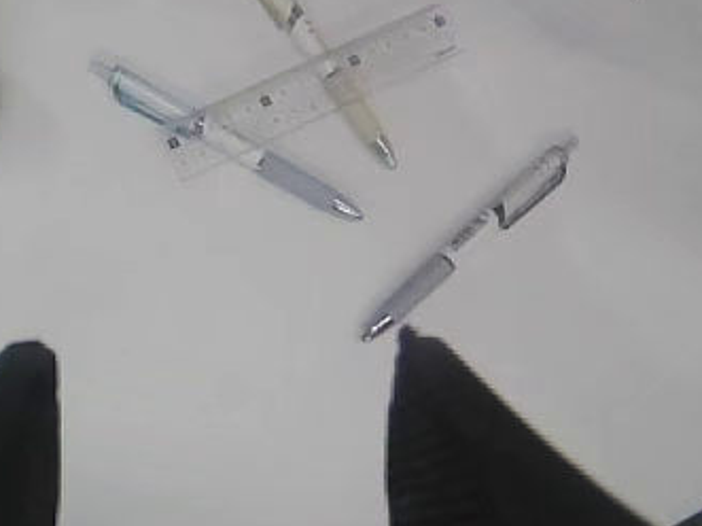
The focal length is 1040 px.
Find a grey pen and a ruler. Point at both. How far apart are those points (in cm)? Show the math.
Grey pen: pixel (136, 94), depth ≈ 50.7 cm
Ruler: pixel (372, 62), depth ≈ 52.3 cm
Gap across the image ≈ 11.8 cm
Depth gap = 52.3 - 50.7 = 1.6 cm
Straight-line distance = sqrt(gap across the image^2 + depth gap^2) = sqrt(11.8^2 + 1.6^2) = 11.9 cm
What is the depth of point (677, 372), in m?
0.492
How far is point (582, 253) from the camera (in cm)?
50.5
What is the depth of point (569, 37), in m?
0.539
